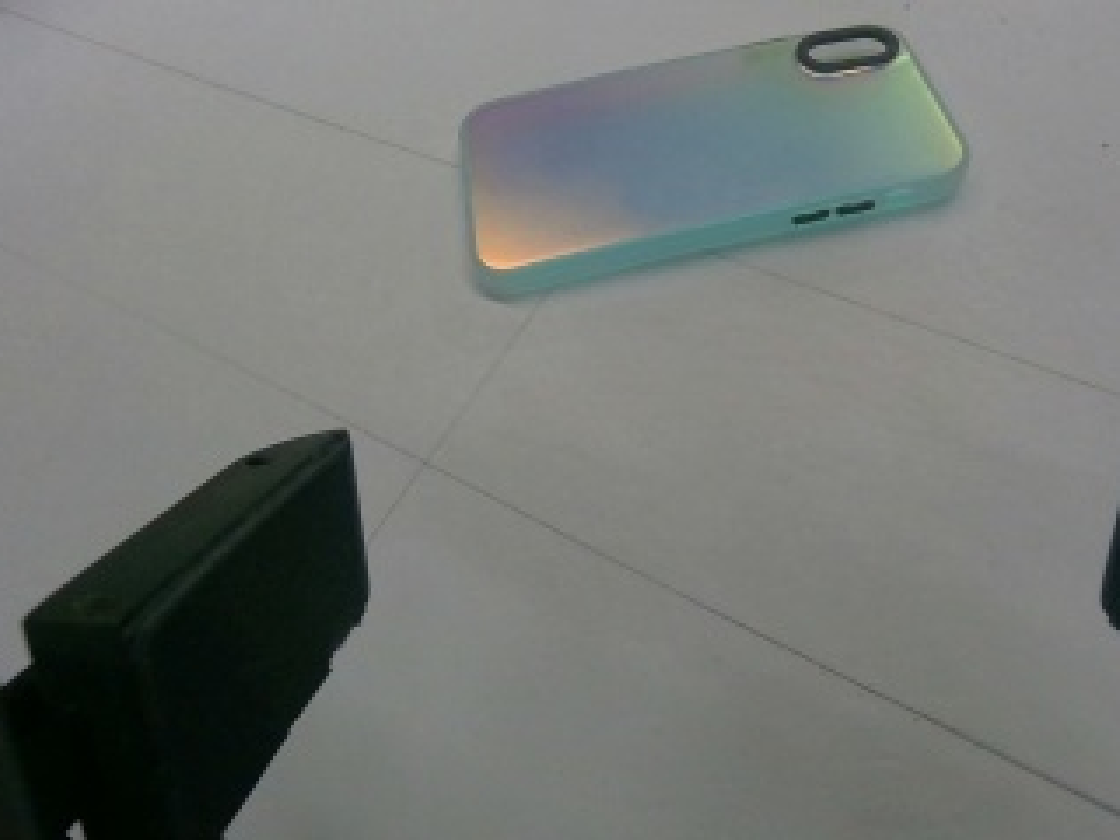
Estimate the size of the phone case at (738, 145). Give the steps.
True size ≈ 14.6 cm
Endpoints: (471, 204), (940, 102)
Apparent size = √((940 - 471)² + (204 - 102)²) = 480 px
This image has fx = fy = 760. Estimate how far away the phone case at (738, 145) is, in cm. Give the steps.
Distance = focal length · true size / apparent size = 760 · 14.6 / 480 = 23.1 cm
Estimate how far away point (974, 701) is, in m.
0.160
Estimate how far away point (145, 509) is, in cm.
20.3
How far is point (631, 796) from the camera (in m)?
0.159
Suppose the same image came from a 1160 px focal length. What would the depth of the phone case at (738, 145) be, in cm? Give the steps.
Distance = focal length · true size / apparent size = 1160 · 14.6 / 480 = 35.3 cm
